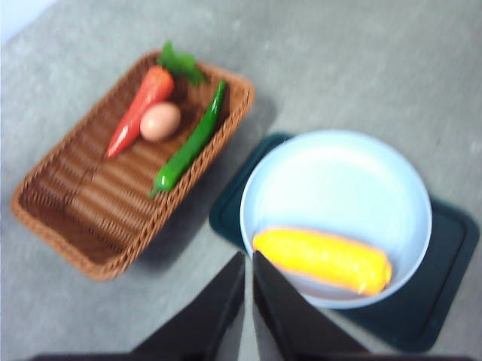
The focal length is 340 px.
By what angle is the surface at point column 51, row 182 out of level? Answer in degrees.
76

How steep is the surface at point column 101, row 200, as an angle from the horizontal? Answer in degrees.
1

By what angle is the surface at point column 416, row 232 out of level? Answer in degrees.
50

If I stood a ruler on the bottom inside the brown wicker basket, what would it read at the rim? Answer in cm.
5.6

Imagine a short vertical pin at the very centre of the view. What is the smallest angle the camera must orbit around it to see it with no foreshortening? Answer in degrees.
58

